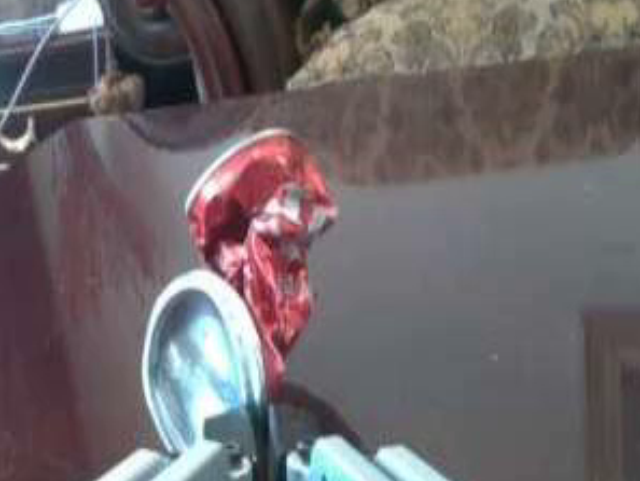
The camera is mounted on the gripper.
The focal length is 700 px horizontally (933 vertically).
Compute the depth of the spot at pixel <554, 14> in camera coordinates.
97.7 centimeters.
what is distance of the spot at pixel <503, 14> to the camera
100.5 centimeters.
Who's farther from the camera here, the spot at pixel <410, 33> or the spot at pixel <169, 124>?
The spot at pixel <410, 33>.
